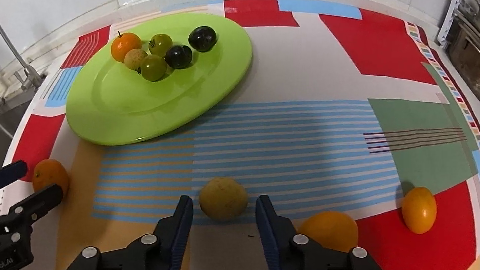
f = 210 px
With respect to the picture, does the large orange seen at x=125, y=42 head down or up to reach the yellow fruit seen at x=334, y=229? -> down
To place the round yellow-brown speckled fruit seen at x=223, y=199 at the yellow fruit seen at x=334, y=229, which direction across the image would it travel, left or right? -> right
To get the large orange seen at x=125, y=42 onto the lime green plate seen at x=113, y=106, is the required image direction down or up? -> down
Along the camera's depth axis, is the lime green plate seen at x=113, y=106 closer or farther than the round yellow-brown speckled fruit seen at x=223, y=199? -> farther
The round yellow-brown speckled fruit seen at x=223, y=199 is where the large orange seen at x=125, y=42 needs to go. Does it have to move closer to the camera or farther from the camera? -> closer
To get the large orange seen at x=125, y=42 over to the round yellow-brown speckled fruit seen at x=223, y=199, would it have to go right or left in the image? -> right
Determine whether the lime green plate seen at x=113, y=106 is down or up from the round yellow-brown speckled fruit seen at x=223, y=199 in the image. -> up
